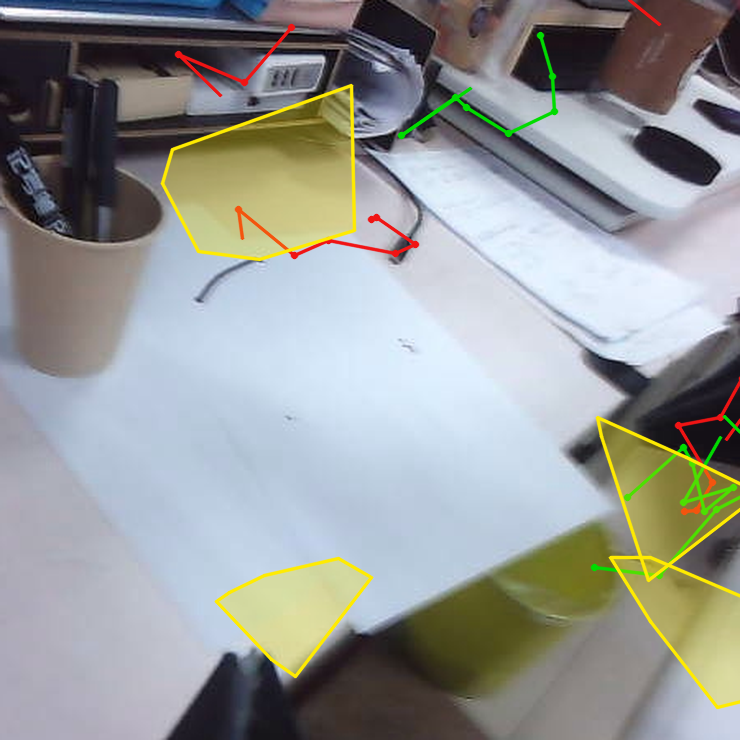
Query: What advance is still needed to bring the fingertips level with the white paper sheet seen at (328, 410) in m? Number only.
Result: 0.316
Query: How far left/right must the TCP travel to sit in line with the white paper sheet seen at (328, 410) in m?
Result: right: 0.009
